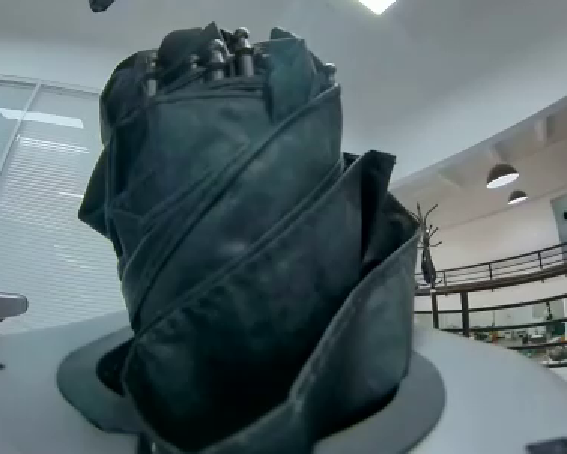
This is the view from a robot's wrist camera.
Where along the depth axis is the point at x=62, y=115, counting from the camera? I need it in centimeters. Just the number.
89.8
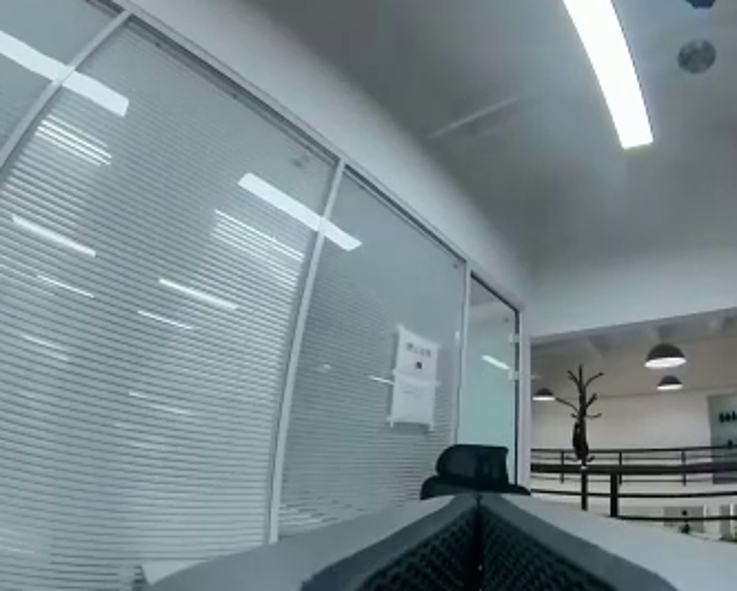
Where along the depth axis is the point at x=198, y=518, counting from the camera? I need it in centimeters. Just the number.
87.6
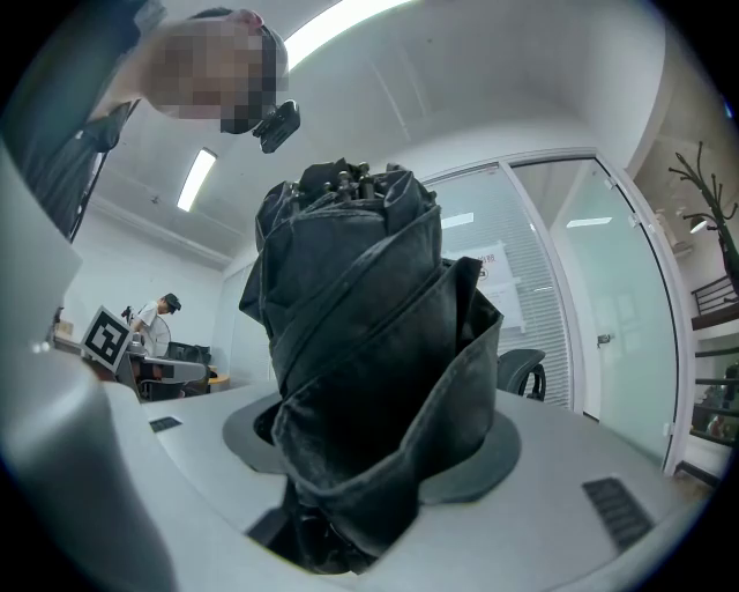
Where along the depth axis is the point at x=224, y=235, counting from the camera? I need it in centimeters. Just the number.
253.3
